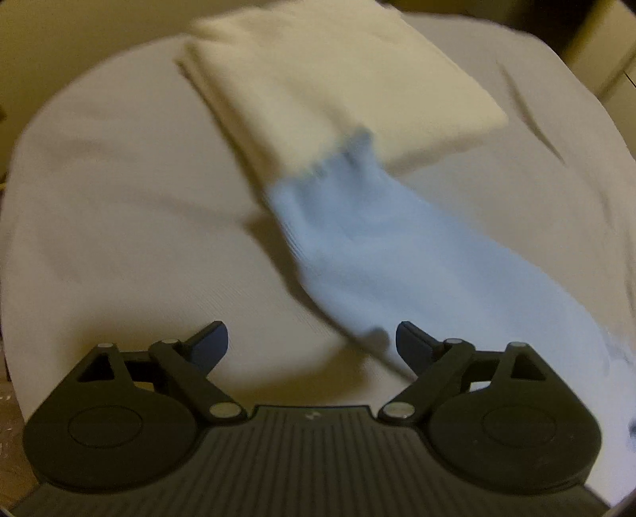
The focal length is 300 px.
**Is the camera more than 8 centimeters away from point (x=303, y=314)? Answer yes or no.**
yes

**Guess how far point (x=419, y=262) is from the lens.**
approx. 18.4 centimeters

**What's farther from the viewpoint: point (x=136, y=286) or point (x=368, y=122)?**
point (x=368, y=122)

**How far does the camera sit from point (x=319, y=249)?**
approx. 16.8 centimeters

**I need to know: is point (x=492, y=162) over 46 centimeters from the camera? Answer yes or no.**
no

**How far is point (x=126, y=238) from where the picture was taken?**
approx. 16.3 centimeters

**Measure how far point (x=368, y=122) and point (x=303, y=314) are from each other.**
approx. 13.3 centimeters

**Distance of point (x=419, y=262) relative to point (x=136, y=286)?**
approx. 17.9 centimeters

